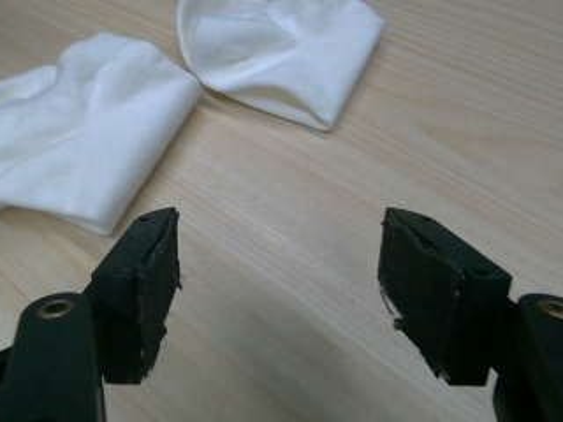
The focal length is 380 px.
How far into the scene is the spot at pixel 11,183, counting from the camera? In millimeters, please.

137 millimetres.

Kindly provide the distance between the spot at pixel 291,240 and the spot at pixel 132,25. In millimeters, please.

163 millimetres.

Need depth of the spot at pixel 291,240 from the camera. In millimeters, please.

148 millimetres.

I want to know how far the spot at pixel 102,85 is from the camera. In millimeters, please.

152 millimetres.

Quick one: the spot at pixel 368,169 nearer the lens than the spot at pixel 365,308? (Y/N)

N.

checking depth order, the spot at pixel 132,25 or the spot at pixel 284,234 nearer the camera?

The spot at pixel 284,234.

Roughly how far is the spot at pixel 284,234 from the spot at pixel 365,308 in the actual scene? In millimeters, please.

39 millimetres.

